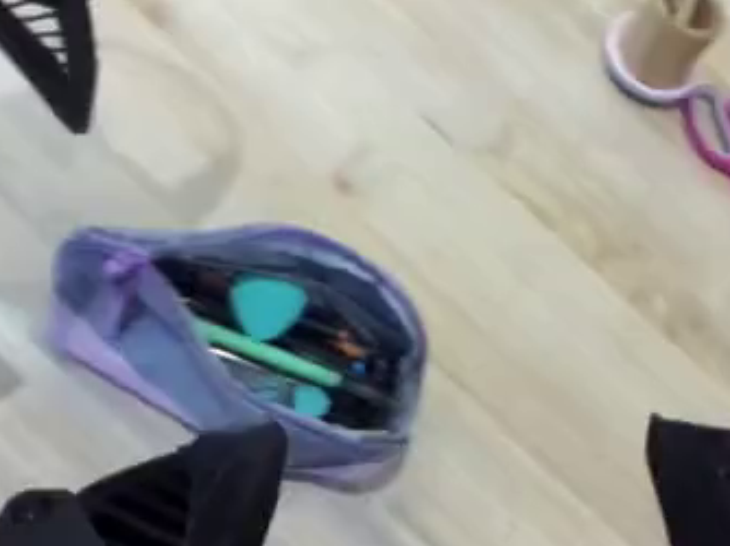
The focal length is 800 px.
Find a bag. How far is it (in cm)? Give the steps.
Position in the image: (125, 322)
Edges: (70, 238), (414, 410)
Size in pixels = √((414 − 70)² + (410 − 238)²) = 385 px
Actual size ≈ 20.5 cm
Depth = focal length × actual size ÷ size in pixels = 800 × 20.5 ÷ 385 = 42.6 cm
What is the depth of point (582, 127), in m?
0.606
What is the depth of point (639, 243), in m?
0.588
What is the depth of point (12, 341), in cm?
46.5
